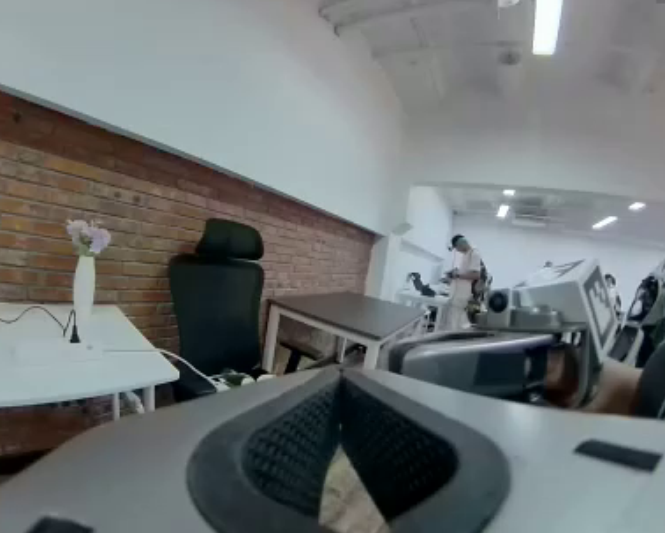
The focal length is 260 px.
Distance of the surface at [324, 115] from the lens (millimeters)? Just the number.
1696
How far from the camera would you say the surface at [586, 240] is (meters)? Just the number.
4.169
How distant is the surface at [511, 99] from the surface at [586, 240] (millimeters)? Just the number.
3956
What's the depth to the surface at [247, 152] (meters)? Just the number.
1.237
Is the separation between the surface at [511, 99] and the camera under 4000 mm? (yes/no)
yes
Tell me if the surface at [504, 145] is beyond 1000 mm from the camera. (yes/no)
yes
